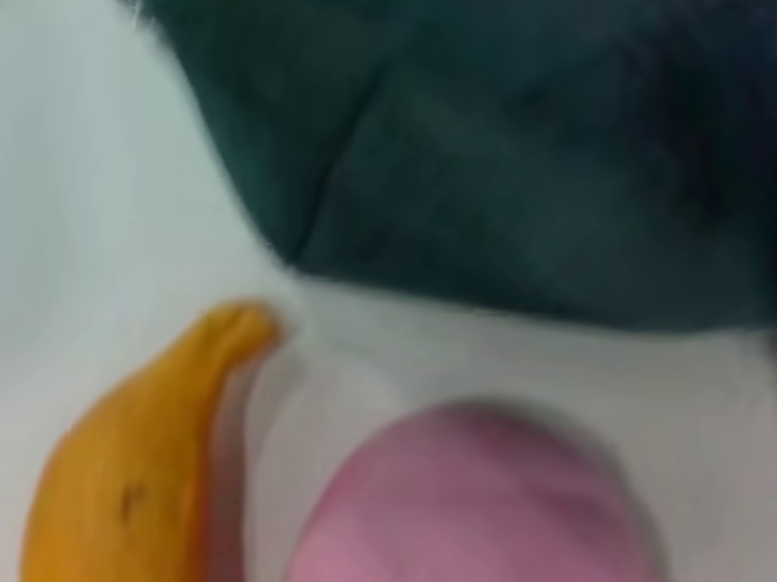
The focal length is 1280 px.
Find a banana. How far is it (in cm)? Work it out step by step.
Location: (115, 530)
Opposite edges: (52, 457), (209, 493)
Apparent size = √((209 - 52)² + (493 - 457)²) = 161 px
True size ≈ 3.1 cm
Distance from the camera = focal length × true size / apparent size = 1280 × 3.1 / 161 = 24.6 cm
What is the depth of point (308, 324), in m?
0.280
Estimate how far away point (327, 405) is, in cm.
27.4
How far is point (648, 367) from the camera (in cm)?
27.1
